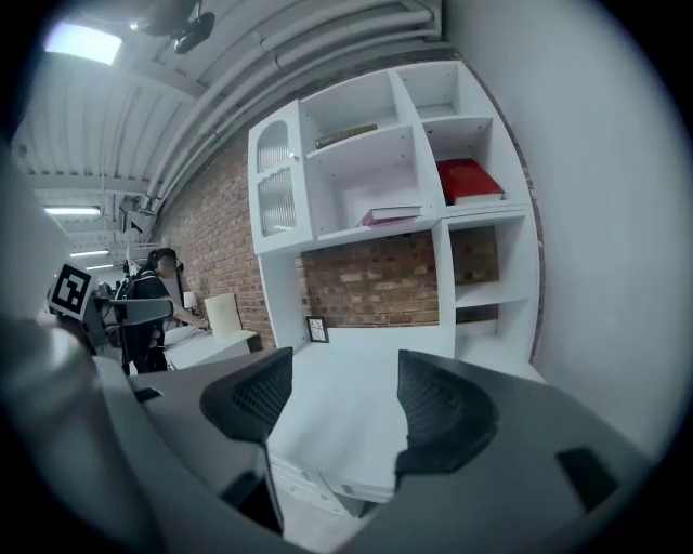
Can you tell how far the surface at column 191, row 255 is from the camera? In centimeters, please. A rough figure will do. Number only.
150
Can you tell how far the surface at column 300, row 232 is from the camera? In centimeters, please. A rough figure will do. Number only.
55
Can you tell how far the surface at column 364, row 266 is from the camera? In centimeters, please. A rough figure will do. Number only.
81
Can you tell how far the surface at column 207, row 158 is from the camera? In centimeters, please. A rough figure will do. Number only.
126
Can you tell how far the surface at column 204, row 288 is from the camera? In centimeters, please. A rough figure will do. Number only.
144
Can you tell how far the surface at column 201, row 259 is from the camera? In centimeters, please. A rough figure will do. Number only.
139
